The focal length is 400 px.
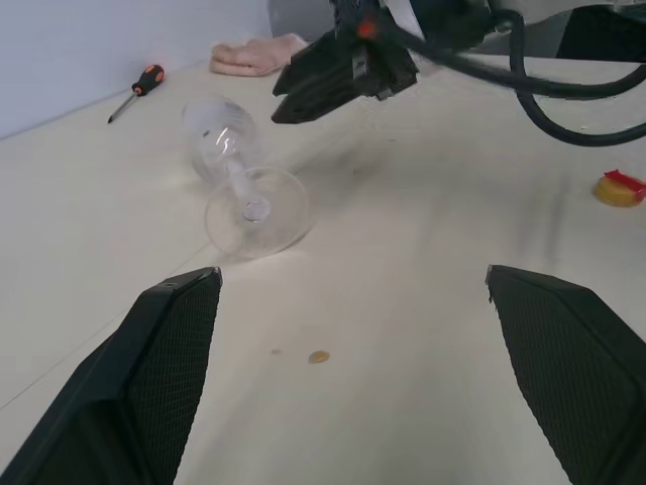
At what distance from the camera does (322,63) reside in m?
0.256

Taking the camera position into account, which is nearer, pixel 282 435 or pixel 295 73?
pixel 282 435

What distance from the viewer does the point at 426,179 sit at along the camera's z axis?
33.2 centimetres

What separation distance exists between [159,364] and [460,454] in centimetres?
14.3

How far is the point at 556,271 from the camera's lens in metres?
0.239

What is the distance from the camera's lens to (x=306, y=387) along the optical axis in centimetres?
19.5

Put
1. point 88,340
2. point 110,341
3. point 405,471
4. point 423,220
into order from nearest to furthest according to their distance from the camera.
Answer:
point 110,341
point 405,471
point 88,340
point 423,220

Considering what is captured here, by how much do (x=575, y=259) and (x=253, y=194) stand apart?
0.226 m

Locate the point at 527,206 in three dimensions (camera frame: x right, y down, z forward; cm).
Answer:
(15.2, -3.0, 29.2)

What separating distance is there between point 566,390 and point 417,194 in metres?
0.255

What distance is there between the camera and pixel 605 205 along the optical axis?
28.6cm

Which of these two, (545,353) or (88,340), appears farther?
(88,340)

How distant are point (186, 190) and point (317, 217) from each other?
130 millimetres

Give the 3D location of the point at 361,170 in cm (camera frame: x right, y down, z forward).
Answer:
(3.4, -6.8, 35.5)

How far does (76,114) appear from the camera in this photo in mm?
550

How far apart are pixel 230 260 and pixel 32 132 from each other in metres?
0.420

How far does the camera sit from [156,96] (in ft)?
1.915

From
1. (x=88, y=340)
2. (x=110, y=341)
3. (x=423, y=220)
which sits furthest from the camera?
(x=423, y=220)

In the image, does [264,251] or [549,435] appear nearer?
[549,435]

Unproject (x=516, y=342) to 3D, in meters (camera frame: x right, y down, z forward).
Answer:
(0.044, 0.022, 0.089)

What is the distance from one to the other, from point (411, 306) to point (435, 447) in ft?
0.262

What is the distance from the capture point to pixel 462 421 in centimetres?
17.3

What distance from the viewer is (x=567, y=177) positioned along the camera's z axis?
12.49 inches
